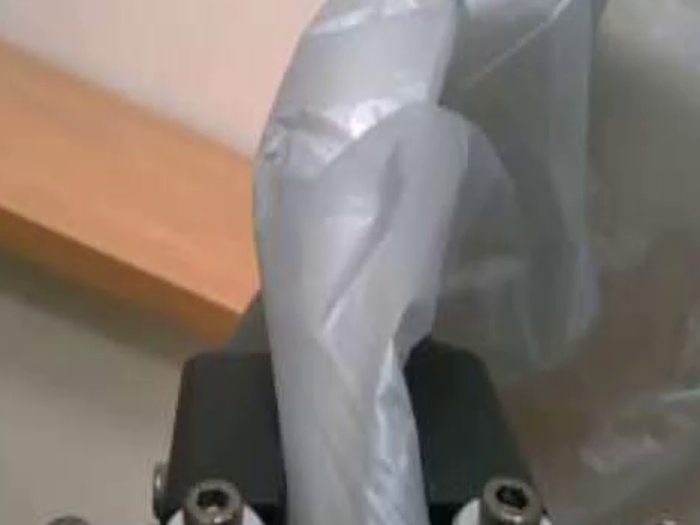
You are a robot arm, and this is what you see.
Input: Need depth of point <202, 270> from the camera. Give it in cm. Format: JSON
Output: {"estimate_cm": 31.7}
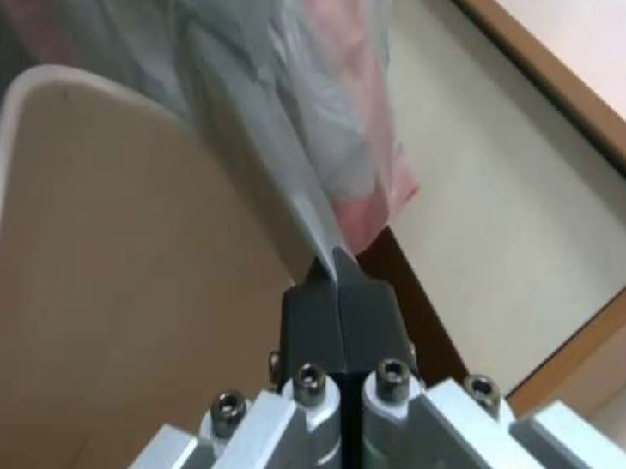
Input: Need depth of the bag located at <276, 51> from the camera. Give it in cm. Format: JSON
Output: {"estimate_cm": 14.1}
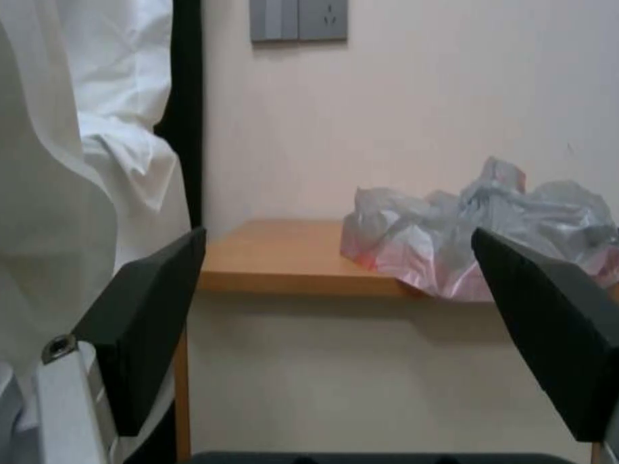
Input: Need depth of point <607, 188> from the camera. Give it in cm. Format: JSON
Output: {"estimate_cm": 57.2}
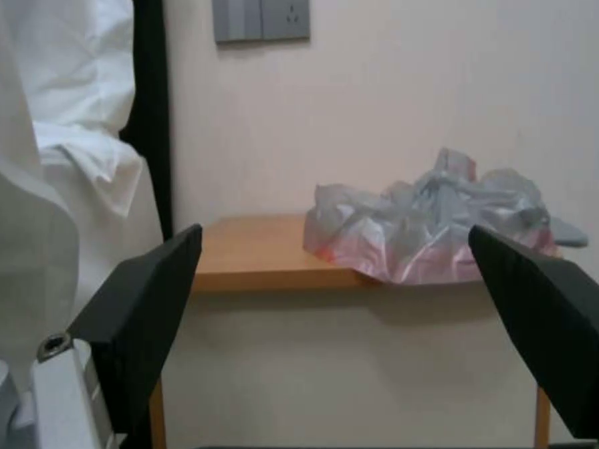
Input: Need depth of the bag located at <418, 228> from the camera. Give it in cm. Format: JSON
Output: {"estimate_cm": 27.3}
